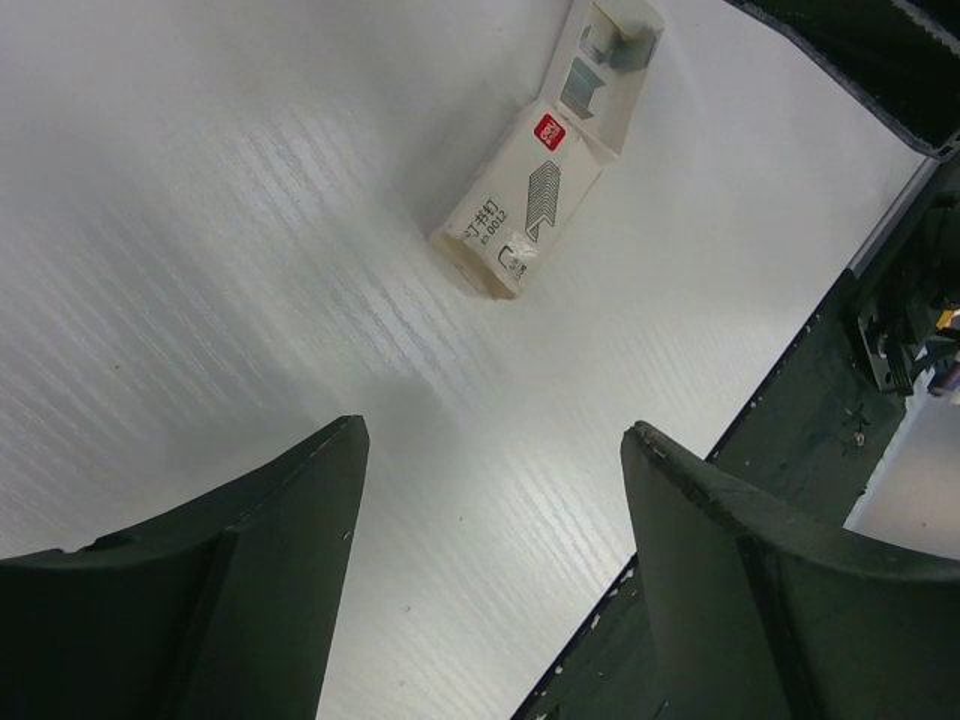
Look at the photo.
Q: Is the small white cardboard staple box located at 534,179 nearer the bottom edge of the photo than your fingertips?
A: No.
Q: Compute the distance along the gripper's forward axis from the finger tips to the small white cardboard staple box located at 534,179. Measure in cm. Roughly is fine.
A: 7 cm forward.
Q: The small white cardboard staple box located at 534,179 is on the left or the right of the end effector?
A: I'm going with right.
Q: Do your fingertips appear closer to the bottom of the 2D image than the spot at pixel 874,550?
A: No.
